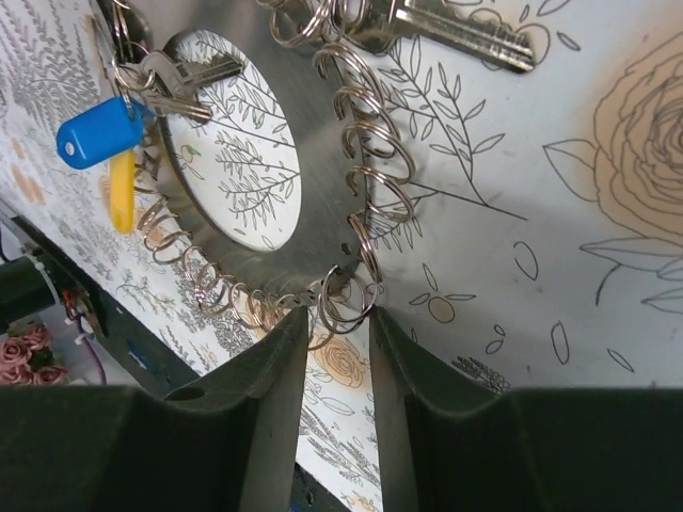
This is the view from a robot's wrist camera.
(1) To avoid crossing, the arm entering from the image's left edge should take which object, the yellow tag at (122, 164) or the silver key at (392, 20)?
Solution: the yellow tag
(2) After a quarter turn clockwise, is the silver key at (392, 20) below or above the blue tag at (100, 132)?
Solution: below
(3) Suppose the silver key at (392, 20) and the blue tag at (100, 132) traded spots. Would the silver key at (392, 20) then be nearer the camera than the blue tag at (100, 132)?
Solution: no
